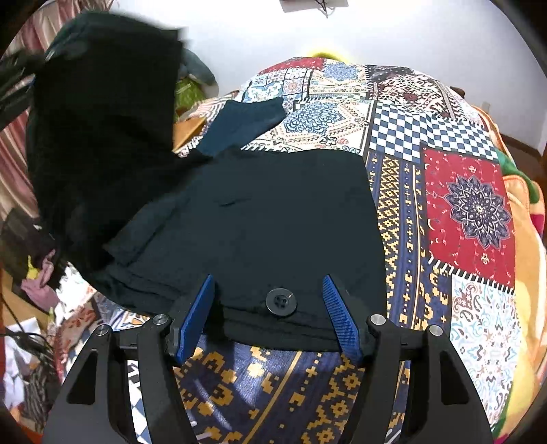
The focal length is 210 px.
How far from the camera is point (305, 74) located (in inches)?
20.28

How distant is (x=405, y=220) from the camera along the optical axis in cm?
18.4

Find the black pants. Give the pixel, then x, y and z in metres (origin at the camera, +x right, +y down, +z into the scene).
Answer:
[274, 212], at (0.005, -0.012, 0.174)

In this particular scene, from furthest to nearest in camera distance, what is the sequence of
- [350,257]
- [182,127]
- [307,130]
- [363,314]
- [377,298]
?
[182,127], [307,130], [350,257], [377,298], [363,314]

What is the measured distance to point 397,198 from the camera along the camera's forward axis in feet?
0.689

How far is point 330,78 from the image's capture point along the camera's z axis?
1.611 ft

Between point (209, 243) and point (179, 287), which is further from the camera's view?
point (209, 243)

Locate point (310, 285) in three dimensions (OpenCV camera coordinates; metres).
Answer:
(0.027, 0.037, 0.127)

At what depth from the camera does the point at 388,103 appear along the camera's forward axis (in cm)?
30.0

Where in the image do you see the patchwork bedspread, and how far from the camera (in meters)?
[403,212], 0.193 meters

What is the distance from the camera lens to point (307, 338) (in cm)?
10.6

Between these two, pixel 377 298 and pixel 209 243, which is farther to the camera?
pixel 209 243

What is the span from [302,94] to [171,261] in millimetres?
560

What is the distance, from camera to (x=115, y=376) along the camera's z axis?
4.6 cm

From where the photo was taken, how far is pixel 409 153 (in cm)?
25.5

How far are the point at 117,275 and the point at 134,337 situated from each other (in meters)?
0.106

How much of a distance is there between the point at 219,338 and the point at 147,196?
150mm

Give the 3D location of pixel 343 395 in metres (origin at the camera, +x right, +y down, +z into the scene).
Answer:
(0.042, 0.093, 0.083)

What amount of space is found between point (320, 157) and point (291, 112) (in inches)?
15.60
